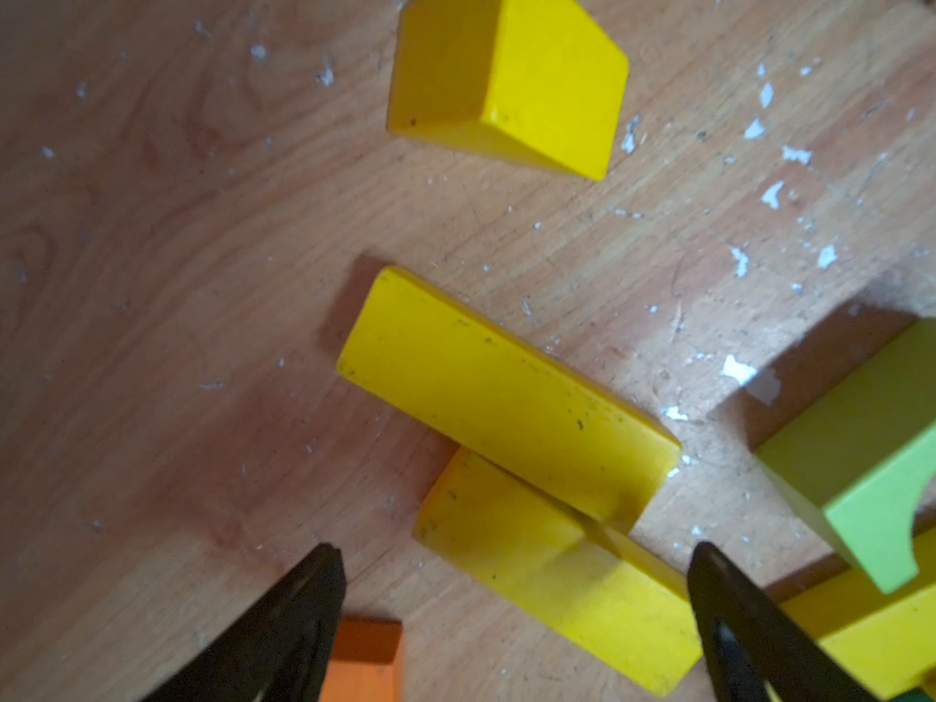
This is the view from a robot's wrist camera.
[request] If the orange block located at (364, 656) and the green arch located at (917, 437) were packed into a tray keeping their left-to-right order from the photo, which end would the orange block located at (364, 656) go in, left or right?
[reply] Left.
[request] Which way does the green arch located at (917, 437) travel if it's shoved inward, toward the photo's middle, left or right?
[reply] Left.
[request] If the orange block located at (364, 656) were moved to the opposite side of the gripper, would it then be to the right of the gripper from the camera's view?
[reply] Yes.
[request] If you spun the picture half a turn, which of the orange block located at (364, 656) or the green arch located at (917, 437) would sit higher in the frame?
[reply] The orange block.
